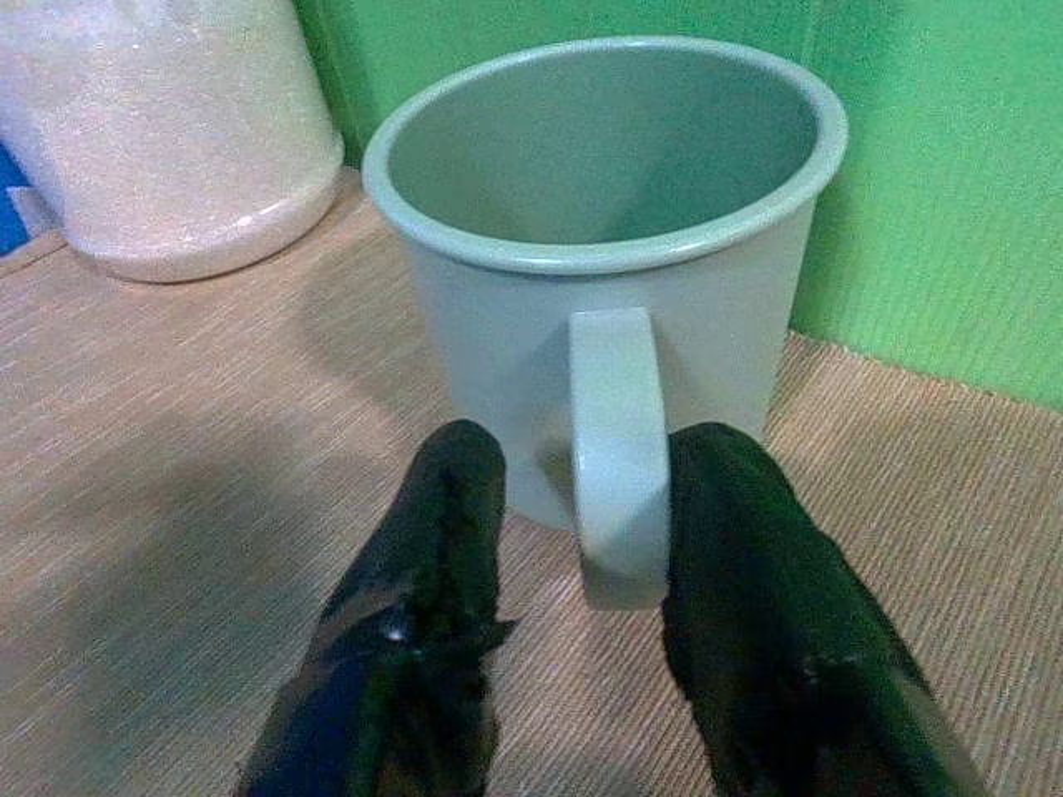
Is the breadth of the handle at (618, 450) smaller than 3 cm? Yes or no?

Yes.

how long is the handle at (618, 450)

4.6 cm.

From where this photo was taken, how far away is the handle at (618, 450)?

8.7 cm.

